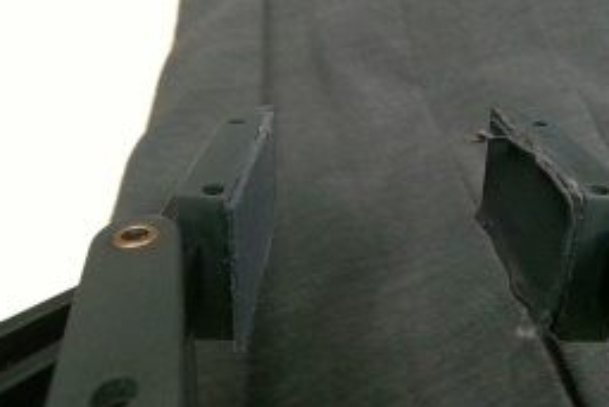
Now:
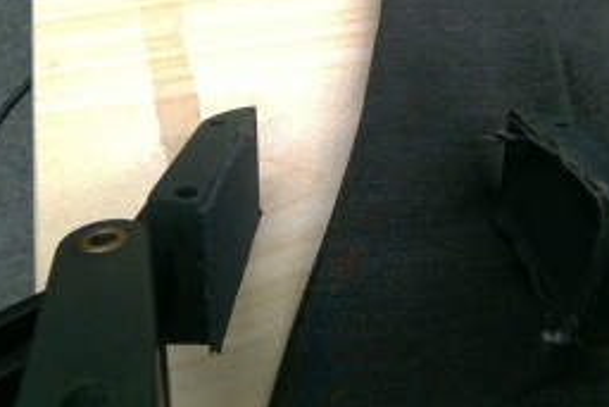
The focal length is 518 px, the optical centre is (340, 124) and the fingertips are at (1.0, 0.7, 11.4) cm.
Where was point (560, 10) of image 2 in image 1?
[297, 133]
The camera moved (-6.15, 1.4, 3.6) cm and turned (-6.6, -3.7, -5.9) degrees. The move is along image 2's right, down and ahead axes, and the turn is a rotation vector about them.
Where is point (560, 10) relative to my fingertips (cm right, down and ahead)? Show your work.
In image 1: (297, 133)
Lens distortion: small
With the camera's turn undone = (297, 133) rotated by (6.6, 3.7, 5.9) degrees = (333, 71)
Parallax in x = 333 - 560 = -227 px
Pixels from centre = 333 - 340 = -7 px
Depth = (focal length * move right - pixels from centre * move ahead) / parallax = (518 * (-6.15) - (-7) * 3.6) / (-227) = (-3185.7 - (-25.2)) / (-227) = -3160.5 / (-227) = 13.9 cm
Right of the camera = (x - centre x) * depth / focal length = (560 - 340) * 13.9 / 518 = 5.9 cm
Down from the camera = (y - centre y) * depth / focal length = (10 - 124) * 13.9 / 518 = -3.1 cm
Offset = (right, down, depth) - fingertips = (5.9, -3.1, 13.9) - (1.0, 0.7, 11.4) = (4.9, -3.8, 2.5) cm
Would the fingertips close on that exact spot? no
